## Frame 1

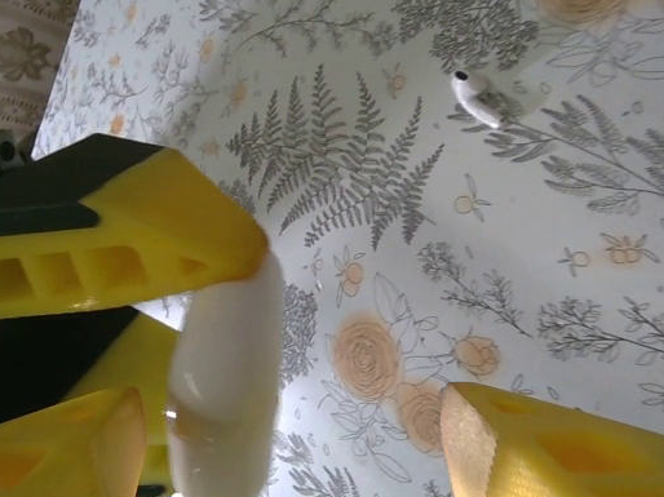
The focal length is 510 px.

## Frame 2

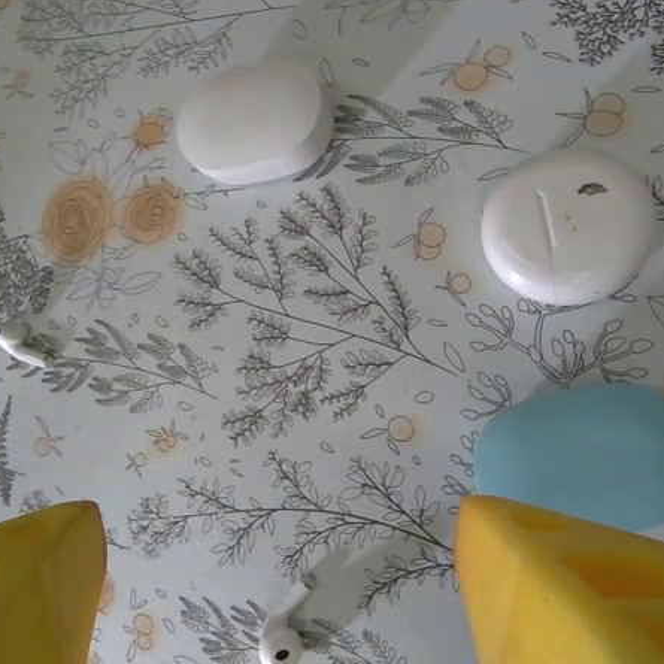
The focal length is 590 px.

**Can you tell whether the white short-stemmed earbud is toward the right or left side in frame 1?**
right

